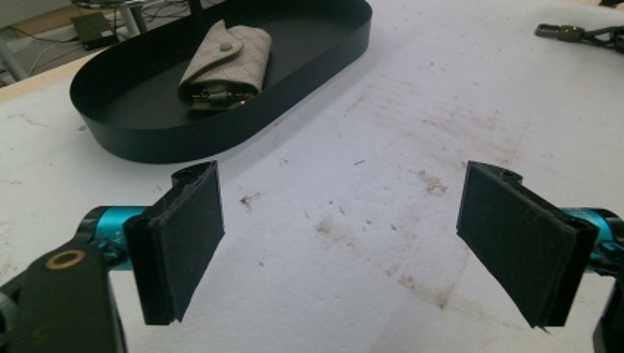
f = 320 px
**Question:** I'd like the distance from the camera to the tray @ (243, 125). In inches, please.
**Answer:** Depth: 8.7 in.

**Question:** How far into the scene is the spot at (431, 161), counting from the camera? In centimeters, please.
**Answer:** That's 21.4 cm.

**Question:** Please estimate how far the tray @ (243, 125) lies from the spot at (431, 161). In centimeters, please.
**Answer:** I get 13.1 cm.

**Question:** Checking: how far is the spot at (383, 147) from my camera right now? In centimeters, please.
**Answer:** The spot at (383, 147) sits about 22.3 cm away.

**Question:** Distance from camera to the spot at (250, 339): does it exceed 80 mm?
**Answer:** Yes

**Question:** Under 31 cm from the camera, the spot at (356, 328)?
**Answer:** Yes

